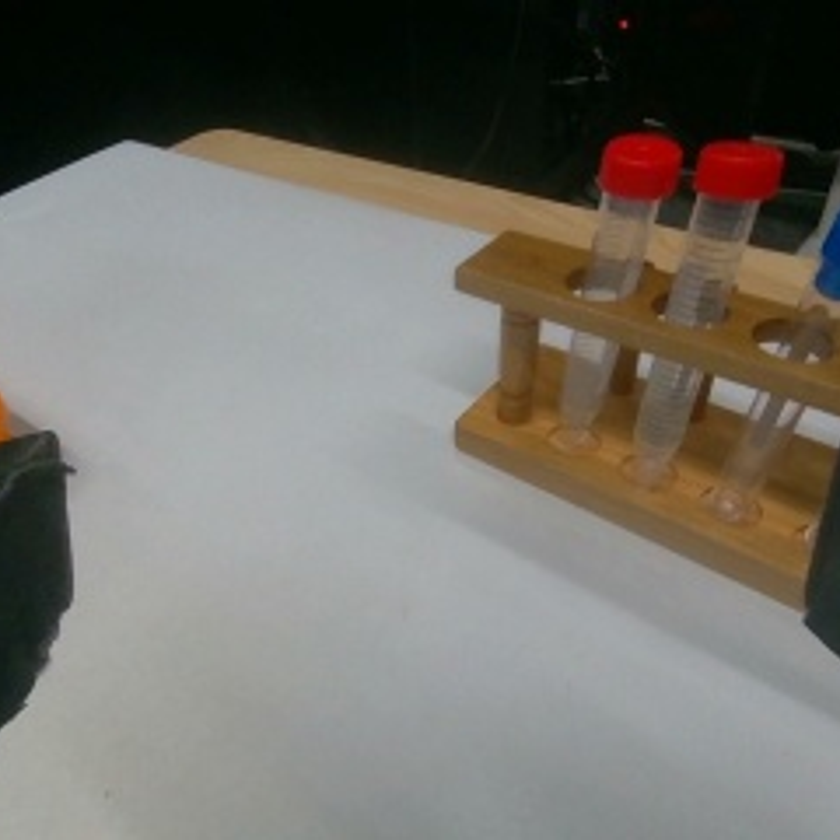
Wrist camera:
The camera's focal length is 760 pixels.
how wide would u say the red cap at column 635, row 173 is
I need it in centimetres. 2.0
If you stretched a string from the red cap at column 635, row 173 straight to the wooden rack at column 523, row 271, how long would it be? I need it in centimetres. 5.5
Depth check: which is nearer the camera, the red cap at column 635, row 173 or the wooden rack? red cap
